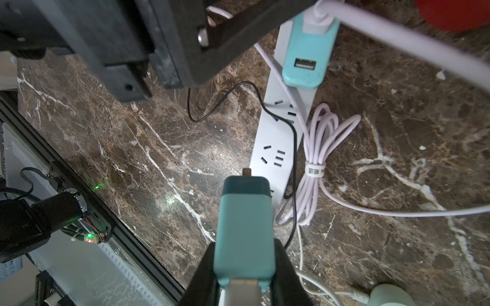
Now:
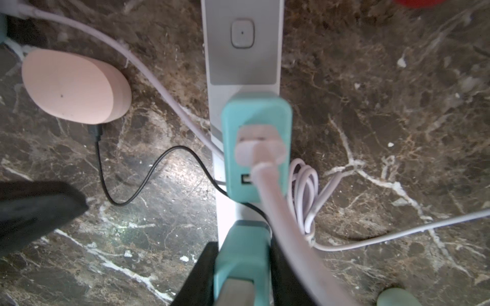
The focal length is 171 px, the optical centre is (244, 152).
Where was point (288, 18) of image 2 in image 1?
[340, 34]
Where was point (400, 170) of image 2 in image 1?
[430, 174]
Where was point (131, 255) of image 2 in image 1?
[193, 193]
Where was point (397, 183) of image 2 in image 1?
[426, 187]
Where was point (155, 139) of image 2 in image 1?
[228, 112]
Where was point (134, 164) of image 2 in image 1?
[211, 127]
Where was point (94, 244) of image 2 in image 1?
[172, 179]
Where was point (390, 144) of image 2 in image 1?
[421, 148]
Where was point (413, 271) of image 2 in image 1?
[437, 285]
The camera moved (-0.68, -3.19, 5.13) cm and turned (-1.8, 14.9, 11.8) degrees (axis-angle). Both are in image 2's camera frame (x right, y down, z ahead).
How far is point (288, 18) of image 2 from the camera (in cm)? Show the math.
Same point in image 1: (340, 34)
Lens distortion: small, but non-square pixels can throw off triangulation
Depth by eye ≈ 11.5 cm
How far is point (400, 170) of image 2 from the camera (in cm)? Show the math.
Same point in image 1: (430, 174)
Lens distortion: small
With the camera's turn undone = (430, 174) rotated by (1.8, -14.9, -11.8) degrees = (353, 138)
Shift in x = 353 - 400 = -47 px
Pixels from centre = 353 - 244 = 109 px
Depth = (focal length · move right - pixels from centre · move ahead) / shift = (171 · (-0.68) - 109 · 5.13) / (-47) = (-116.28 - 559.17) / (-47) = -675.45 / (-47) = 14.4 cm
